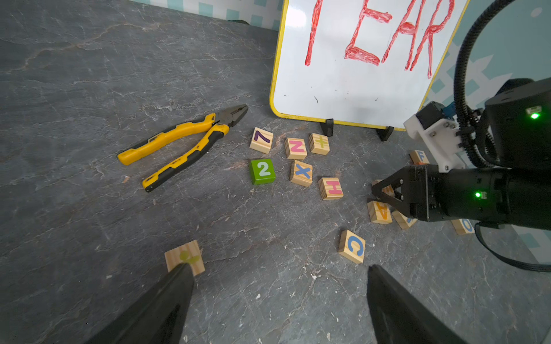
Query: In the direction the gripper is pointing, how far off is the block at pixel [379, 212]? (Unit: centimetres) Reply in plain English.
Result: Something like 17.4cm.
